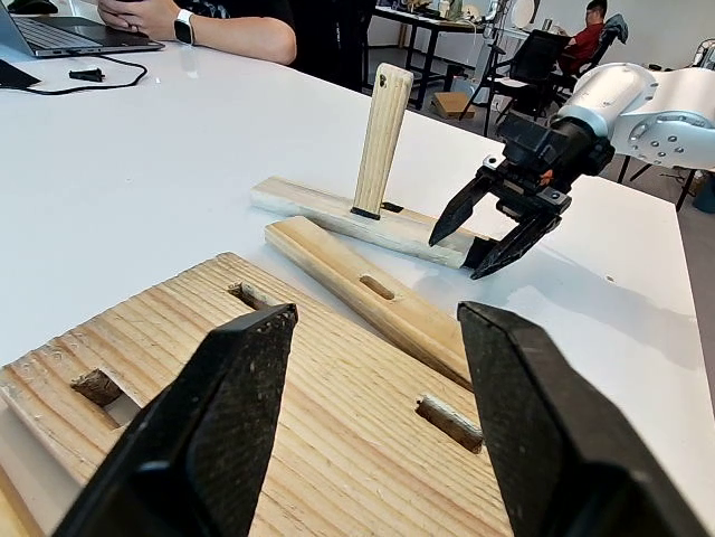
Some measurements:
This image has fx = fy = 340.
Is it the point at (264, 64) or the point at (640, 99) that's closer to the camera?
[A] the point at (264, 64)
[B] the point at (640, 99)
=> [B]
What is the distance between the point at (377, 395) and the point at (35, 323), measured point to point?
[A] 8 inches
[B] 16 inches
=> [A]
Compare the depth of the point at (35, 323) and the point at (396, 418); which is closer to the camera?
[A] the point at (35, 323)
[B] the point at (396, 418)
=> [B]
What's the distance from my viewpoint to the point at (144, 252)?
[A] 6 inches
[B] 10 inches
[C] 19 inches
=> [B]
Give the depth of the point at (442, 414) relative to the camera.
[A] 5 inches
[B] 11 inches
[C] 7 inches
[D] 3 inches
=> [C]
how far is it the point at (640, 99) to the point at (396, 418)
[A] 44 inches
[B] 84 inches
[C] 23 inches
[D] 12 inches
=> [D]
